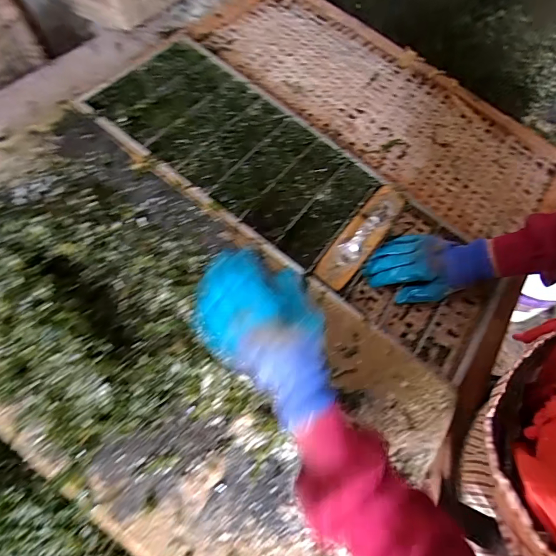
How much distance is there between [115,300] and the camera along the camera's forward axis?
0.427m

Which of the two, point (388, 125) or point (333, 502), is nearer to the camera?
point (333, 502)

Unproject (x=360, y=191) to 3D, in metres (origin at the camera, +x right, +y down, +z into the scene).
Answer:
(0.138, -0.145, 0.583)

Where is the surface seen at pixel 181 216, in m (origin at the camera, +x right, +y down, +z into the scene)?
(-0.137, -0.088, 0.494)

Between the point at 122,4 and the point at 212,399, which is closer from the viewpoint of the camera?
the point at 212,399

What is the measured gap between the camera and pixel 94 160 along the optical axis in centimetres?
50.5

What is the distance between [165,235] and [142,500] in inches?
12.38

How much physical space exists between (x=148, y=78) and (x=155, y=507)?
0.642 m

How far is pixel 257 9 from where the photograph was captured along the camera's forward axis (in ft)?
2.436

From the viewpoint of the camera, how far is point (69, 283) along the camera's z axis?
0.415 m

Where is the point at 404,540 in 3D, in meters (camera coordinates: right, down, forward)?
(0.097, 0.201, 0.266)

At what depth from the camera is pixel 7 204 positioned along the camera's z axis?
0.459 metres

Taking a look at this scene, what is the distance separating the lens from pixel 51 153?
497 mm

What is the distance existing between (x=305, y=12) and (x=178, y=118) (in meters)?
0.436

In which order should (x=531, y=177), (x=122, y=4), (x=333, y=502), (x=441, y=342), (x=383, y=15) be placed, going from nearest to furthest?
1. (x=333, y=502)
2. (x=441, y=342)
3. (x=122, y=4)
4. (x=531, y=177)
5. (x=383, y=15)

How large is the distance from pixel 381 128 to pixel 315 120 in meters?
0.126

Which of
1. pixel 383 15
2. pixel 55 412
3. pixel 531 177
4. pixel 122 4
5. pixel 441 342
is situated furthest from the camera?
pixel 383 15

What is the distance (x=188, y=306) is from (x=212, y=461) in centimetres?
18.1

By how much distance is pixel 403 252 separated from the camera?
529 millimetres

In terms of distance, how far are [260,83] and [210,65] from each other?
0.094 m

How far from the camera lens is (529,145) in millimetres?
721

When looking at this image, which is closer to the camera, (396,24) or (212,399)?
(212,399)

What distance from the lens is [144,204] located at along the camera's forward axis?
1.617ft
